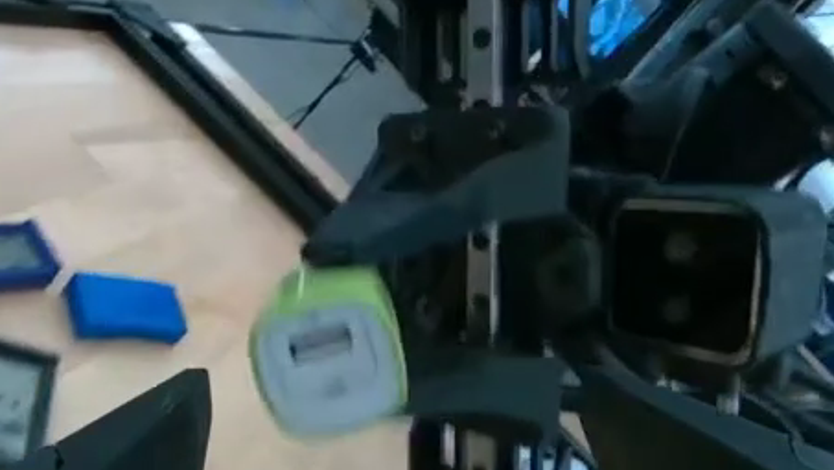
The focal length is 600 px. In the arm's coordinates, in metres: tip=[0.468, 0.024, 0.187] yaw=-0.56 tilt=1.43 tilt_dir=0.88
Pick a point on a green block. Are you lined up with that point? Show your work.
Green block: at (330, 351)
Where the gripper would land if lowered straight down: (378, 399)
Gap right in the image ≈ -0.011 m
Gap up in the image ≈ 0.005 m
Image right, in the arm's axes = (cos(yaw), sin(yaw)) = (cos(-0.56), sin(-0.56)) = (0.847, -0.531)
Image up, in the arm's axes = (-sin(yaw), cos(yaw)) = (0.531, 0.847)
Move = gap right × image right + gap up × image up = -0.011 × (0.847, -0.531) + 0.005 × (0.531, 0.847) = (-0.007, 0.010) m
Target = tip + move = (0.468, 0.024) + (-0.007, 0.010) = (0.461, 0.034) m
Distance to move = √((-0.007)² + 0.010²) = 0.012 m
Lined up (within 0.02 m)? 0.012 < 0.02, so yes
